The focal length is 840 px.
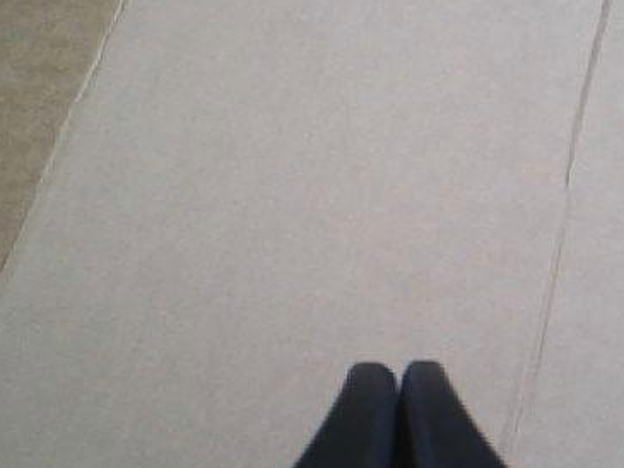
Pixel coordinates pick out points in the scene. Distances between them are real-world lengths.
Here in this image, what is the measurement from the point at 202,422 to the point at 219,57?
0.139 meters

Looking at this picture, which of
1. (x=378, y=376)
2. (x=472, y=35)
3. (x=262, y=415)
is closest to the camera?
(x=378, y=376)

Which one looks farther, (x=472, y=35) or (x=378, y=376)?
(x=472, y=35)

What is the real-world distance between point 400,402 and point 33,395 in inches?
8.58

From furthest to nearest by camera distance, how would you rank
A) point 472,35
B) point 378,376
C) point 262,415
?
point 472,35, point 262,415, point 378,376

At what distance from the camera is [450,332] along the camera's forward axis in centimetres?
30.2

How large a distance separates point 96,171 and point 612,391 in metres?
0.203

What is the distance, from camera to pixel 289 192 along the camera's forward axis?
0.316 metres

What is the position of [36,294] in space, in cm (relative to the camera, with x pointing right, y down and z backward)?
(-9.5, 2.1, -30.5)

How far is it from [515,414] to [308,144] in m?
0.125

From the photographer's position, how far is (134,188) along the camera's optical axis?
317 millimetres

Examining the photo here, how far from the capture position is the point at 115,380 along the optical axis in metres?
0.296

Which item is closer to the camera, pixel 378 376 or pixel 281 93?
pixel 378 376

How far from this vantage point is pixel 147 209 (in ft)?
1.031

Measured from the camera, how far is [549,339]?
0.987 feet

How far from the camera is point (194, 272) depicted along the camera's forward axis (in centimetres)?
30.7

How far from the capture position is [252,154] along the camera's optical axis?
0.321m

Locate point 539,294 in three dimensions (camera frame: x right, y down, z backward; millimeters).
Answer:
(83, 22, -305)

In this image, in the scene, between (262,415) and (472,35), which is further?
(472,35)

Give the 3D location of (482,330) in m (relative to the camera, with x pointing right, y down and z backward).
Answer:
(0.062, 0.035, -0.302)

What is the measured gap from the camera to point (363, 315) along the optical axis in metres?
0.303

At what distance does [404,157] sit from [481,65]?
0.052 m

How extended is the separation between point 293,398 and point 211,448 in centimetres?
3.1
